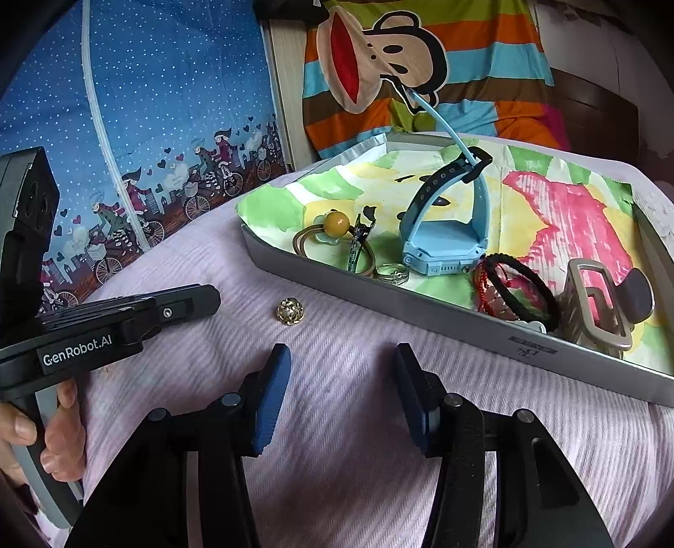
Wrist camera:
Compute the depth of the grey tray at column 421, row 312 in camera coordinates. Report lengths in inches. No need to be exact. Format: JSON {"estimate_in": 4}
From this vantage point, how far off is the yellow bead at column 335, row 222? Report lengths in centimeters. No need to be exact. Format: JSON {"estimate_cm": 17}
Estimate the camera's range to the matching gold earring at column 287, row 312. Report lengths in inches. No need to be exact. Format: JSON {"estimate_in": 5}
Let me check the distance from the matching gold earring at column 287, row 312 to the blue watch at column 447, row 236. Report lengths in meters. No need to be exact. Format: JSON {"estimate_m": 0.10}
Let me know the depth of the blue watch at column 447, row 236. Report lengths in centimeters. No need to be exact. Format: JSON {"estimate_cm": 14}
